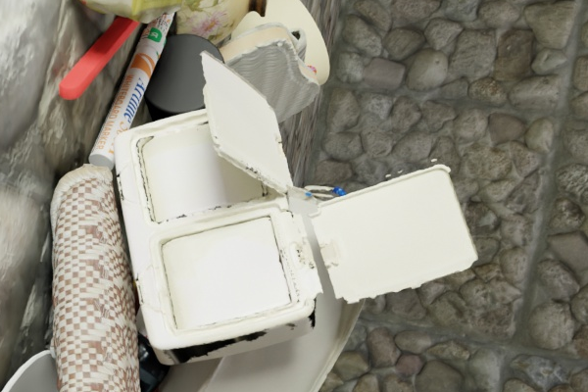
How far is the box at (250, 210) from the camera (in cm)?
47.9
